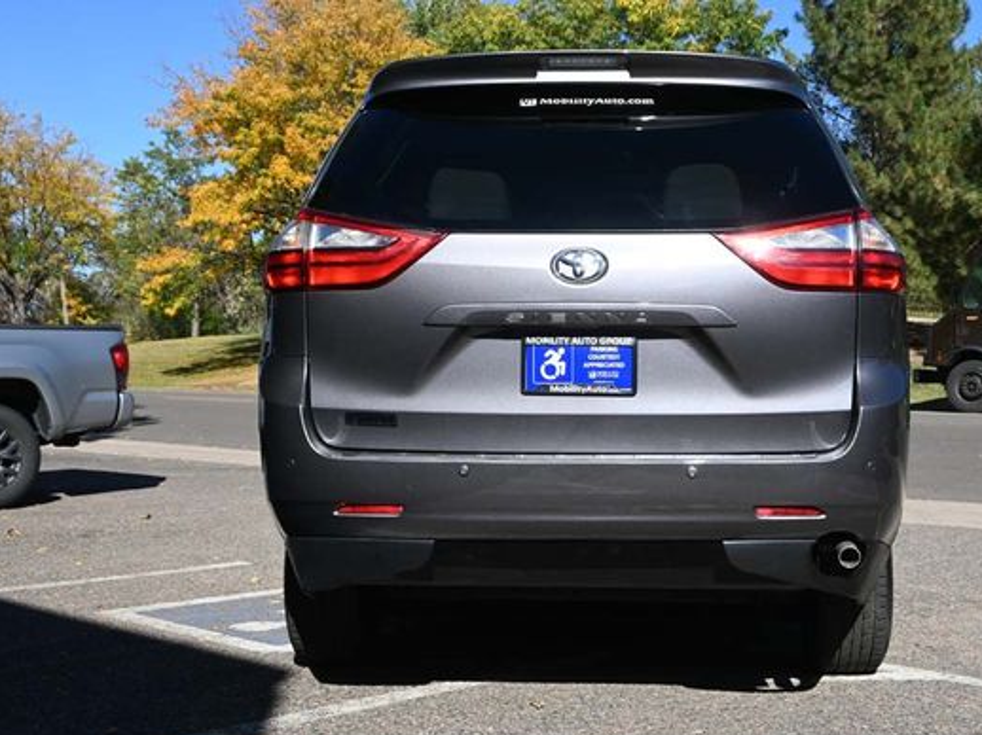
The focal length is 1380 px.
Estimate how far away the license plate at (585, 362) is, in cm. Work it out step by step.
Edge pixels: (521, 366), (636, 366)
True size: about 30.8 cm
Size in pixels = 636 - 521 = 115 px
Distance = focal length * true size / size in pixels = 1380 * 30.8 / 115 = 369.6 cm
